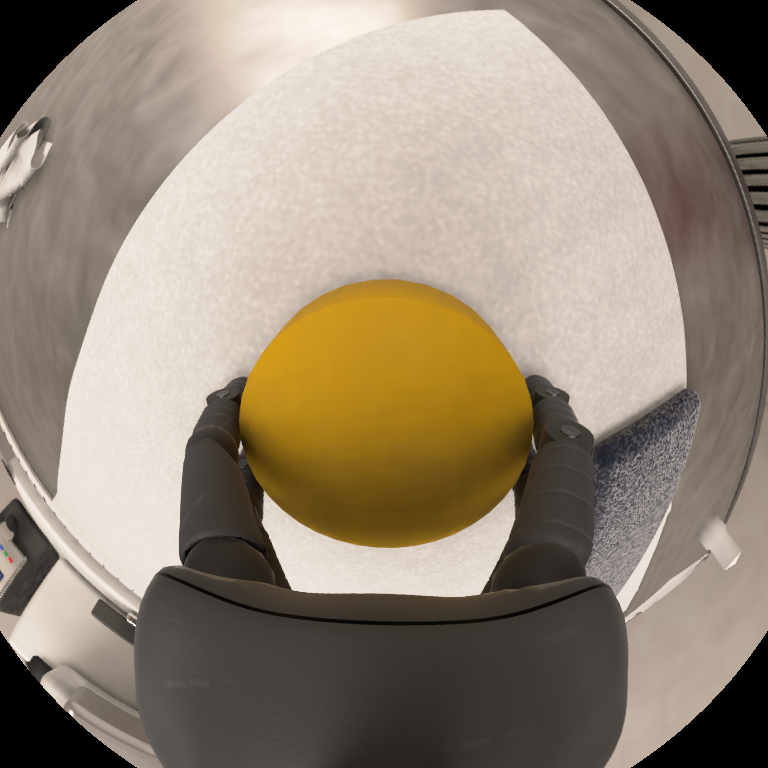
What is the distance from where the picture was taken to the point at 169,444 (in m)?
0.154

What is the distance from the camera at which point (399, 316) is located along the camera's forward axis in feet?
0.239

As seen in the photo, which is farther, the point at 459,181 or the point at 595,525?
the point at 595,525

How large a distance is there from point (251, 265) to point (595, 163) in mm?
190

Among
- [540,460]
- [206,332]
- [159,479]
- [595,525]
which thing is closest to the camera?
[540,460]

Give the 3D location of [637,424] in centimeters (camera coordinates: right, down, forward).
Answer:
(16.9, 2.7, 12.7)

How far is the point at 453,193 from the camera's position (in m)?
0.098

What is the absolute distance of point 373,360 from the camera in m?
0.071

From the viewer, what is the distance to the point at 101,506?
0.696 feet

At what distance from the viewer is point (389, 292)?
3.12 inches

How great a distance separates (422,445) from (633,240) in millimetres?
167

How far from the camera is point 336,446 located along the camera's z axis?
0.247ft

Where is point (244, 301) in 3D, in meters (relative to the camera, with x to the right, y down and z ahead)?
(-0.068, -0.040, 0.118)

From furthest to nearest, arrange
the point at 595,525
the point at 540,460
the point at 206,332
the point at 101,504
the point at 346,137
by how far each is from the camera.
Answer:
the point at 101,504
the point at 595,525
the point at 206,332
the point at 346,137
the point at 540,460

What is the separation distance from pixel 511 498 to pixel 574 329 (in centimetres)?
11.5

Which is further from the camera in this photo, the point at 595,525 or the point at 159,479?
the point at 159,479

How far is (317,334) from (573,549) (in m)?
0.080

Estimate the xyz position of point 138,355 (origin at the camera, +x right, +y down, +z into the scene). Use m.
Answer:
(-0.161, -0.019, 0.129)

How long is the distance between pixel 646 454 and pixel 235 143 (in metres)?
0.301

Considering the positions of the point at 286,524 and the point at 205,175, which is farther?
the point at 286,524

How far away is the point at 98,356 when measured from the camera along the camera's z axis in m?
0.129

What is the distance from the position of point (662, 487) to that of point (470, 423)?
0.230 meters

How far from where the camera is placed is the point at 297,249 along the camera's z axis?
10.9 centimetres
